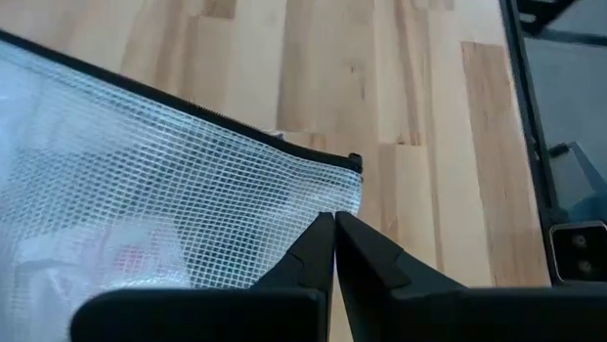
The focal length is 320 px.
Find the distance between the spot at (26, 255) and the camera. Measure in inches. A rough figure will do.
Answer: 8 inches
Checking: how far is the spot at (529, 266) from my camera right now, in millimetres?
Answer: 249 millimetres
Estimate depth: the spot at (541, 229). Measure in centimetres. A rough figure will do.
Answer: 26 centimetres
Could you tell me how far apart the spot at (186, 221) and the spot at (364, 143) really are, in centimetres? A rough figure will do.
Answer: 15 centimetres
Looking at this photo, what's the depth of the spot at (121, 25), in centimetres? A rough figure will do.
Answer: 28 centimetres
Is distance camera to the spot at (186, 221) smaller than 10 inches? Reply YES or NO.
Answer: YES
